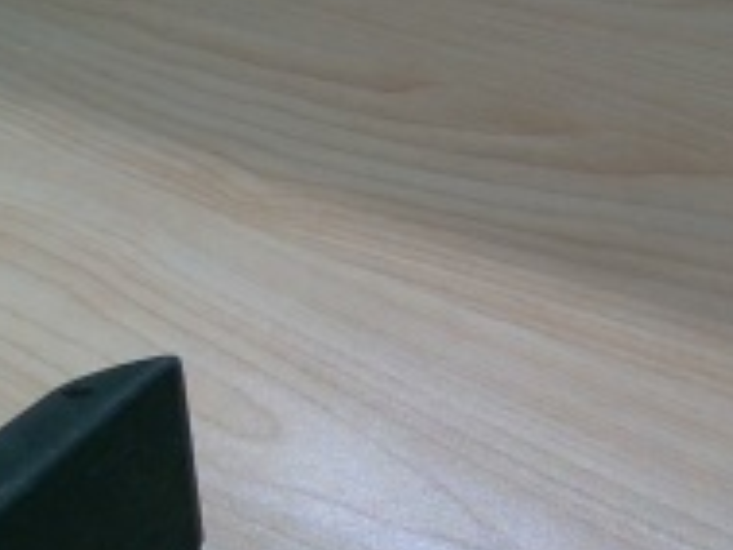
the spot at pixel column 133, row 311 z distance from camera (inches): 10
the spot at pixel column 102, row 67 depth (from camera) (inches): 15
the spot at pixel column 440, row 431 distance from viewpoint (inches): 8
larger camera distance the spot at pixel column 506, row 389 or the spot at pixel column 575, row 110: spot at pixel column 575, row 110
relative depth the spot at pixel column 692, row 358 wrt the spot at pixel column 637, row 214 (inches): -2
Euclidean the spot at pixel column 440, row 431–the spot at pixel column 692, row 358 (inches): 3
